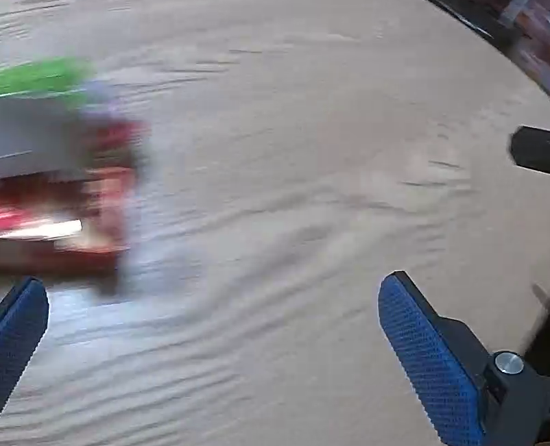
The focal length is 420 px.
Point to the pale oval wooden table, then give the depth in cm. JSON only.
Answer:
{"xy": [345, 128], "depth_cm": 32.1}

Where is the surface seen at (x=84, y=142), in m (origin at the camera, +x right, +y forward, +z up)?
(-0.089, 0.181, 0.037)

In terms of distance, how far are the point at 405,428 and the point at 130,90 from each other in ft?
0.945

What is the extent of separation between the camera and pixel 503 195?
327 millimetres

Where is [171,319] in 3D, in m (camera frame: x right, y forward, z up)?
(-0.049, 0.200, -0.049)

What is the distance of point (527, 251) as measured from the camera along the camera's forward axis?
0.295 m

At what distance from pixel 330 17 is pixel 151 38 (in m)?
0.218

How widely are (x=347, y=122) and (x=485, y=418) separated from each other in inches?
11.19

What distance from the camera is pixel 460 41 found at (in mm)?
509

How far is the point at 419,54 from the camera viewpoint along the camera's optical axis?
0.441 meters

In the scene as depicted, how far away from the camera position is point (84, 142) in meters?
0.181

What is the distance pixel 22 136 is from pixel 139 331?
110 millimetres

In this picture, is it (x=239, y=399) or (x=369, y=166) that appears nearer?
(x=239, y=399)

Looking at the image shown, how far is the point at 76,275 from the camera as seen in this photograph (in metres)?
0.199

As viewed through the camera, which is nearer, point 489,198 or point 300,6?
point 489,198

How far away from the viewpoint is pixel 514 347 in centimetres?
24.0

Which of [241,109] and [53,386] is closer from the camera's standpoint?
[53,386]

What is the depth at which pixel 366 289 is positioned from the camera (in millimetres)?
240
